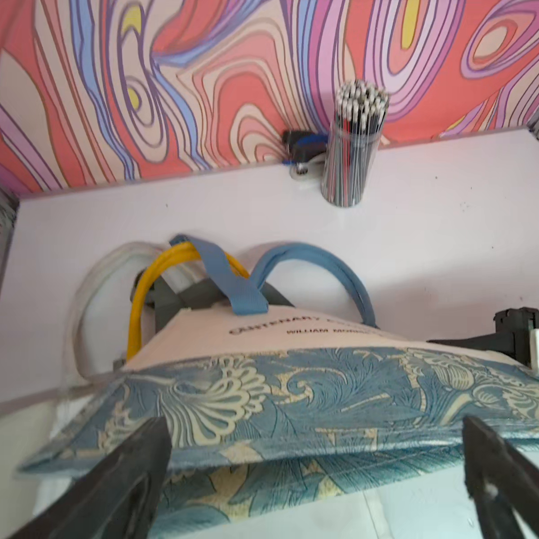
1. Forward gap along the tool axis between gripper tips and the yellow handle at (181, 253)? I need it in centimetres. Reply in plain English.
Counting only the direction the gripper points, the yellow handle at (181, 253) is ahead of the jaw tips by 34 cm.
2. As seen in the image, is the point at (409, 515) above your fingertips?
No.
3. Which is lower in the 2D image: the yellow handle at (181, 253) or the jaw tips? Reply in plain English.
In the 2D image, the jaw tips appear lower than the yellow handle at (181, 253).
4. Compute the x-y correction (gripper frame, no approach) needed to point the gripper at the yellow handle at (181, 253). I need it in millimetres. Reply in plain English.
The sideways and vertical offset from the gripper's axis to the yellow handle at (181, 253) is 189 mm to the left and 97 mm down.
